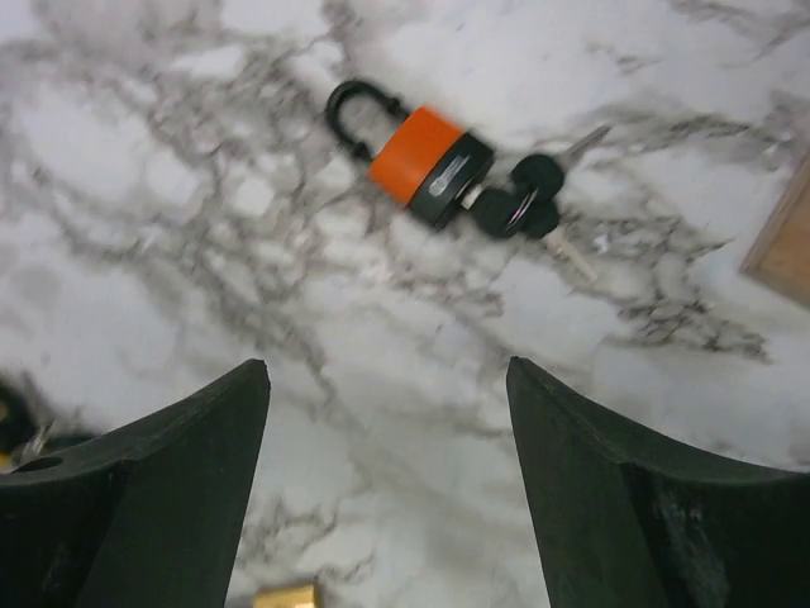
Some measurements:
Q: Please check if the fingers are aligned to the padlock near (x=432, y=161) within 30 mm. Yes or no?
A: Yes.
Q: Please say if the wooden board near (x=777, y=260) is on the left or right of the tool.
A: Right.
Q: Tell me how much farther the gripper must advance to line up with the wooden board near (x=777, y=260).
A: Roughly 69 mm.
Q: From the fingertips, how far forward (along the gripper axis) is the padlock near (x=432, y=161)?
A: Roughly 109 mm.
